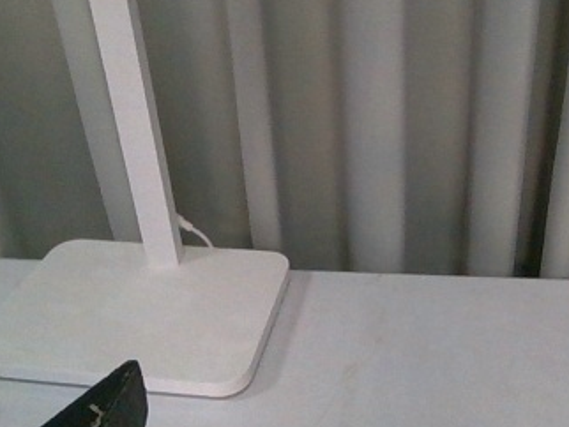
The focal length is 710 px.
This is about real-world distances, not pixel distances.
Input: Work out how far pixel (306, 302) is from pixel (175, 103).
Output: 201 millimetres
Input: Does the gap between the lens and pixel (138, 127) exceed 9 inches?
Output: yep
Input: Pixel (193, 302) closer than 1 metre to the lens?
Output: yep
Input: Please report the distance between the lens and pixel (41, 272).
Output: 595 millimetres
